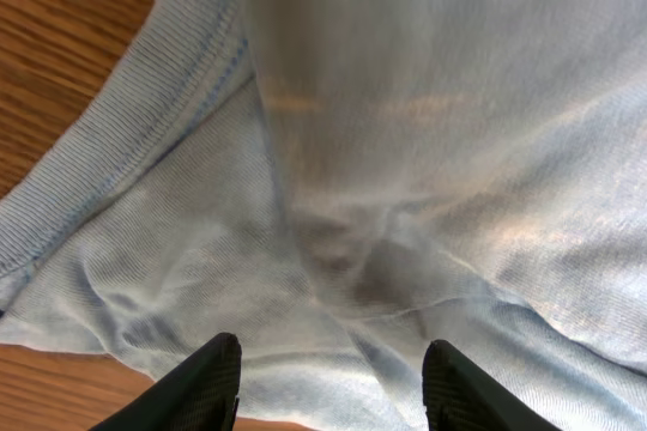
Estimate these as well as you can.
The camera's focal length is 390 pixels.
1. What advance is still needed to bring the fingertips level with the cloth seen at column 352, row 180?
30 mm
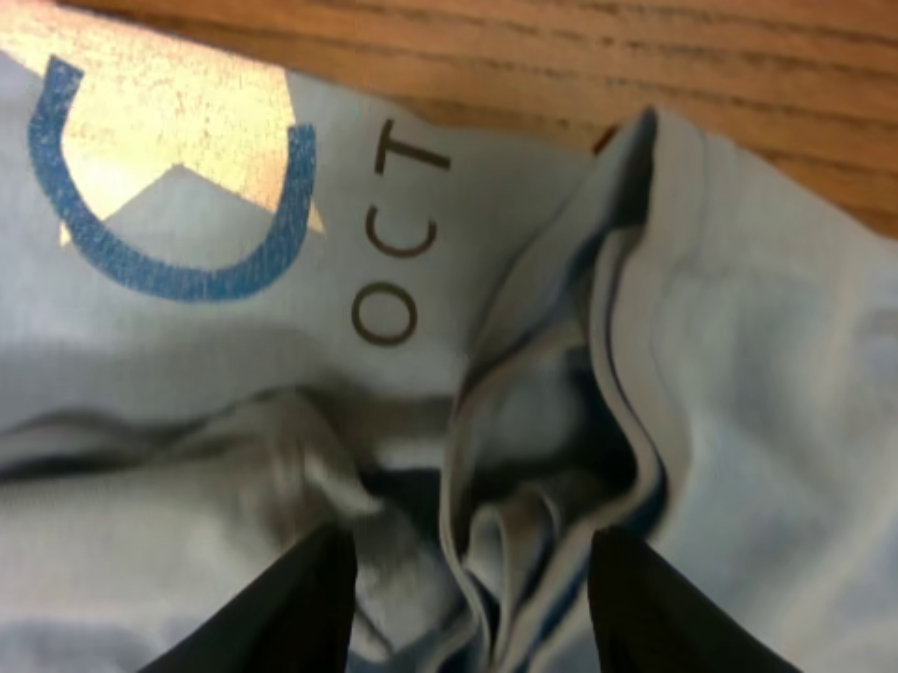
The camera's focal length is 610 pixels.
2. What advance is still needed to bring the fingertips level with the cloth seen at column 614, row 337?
37 mm
